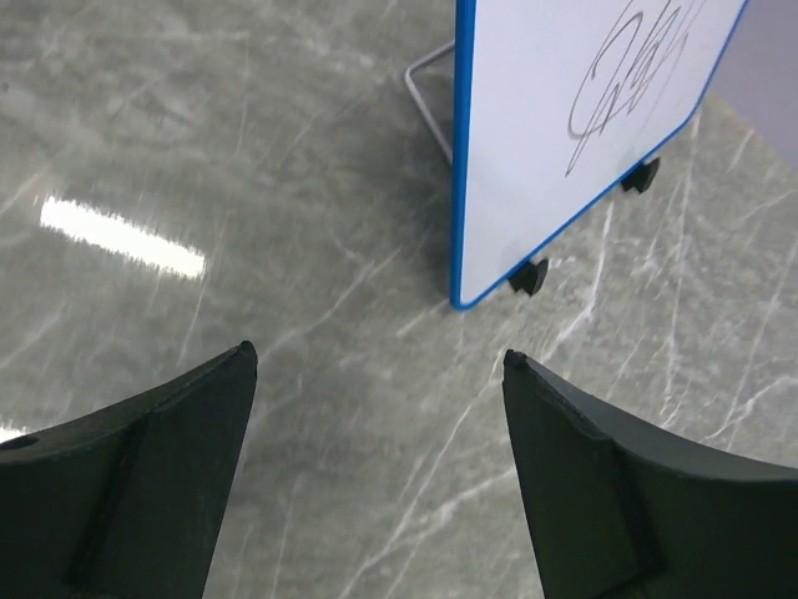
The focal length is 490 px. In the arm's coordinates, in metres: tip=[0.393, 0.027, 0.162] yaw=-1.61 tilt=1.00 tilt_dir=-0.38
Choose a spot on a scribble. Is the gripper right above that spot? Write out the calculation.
Scribble: pixel (644, 53)
Going straight down, the gripper lands at: (266, 340)
Gap right in the picture ≈ 0.187 m
Gap up in the picture ≈ 0.167 m
Picture right, in the arm's axes = (cos(yaw), sin(yaw)) = (cos(-1.61), sin(-1.61)) = (-0.039, -0.999)
Picture up, in the arm's axes = (-sin(yaw), cos(yaw)) = (0.999, -0.039)
Move = gap right * picture right + gap up * picture up = 0.187 * (-0.039, -0.999) + 0.167 * (0.999, -0.039) = (0.160, -0.193) m
Target = tip + move = (0.393, 0.027) + (0.160, -0.193) = (0.553, -0.166) m
Distance to move = sqrt(0.160^2 + (-0.193)^2) = 0.251 m
Lined up (within 0.02 m)? 0.251 >= 0.02, so no
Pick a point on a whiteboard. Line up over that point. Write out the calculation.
Whiteboard: pixel (575, 87)
Going straight down, the gripper lands at: (266, 340)
Gap right in the picture ≈ 0.128 m
Gap up in the picture ≈ 0.132 m
Picture right, in the arm's axes = (cos(yaw), sin(yaw)) = (cos(-1.61), sin(-1.61)) = (-0.039, -0.999)
Picture up, in the arm's axes = (-sin(yaw), cos(yaw)) = (0.999, -0.039)
Move = gap right * picture right + gap up * picture up = 0.128 * (-0.039, -0.999) + 0.132 * (0.999, -0.039) = (0.127, -0.133) m
Target = tip + move = (0.393, 0.027) + (0.127, -0.133) = (0.520, -0.106) m
Distance to move = sqrt(0.127^2 + (-0.133)^2) = 0.184 m
Lined up before moving (within 0.02 m)? 0.184 >= 0.02, so no
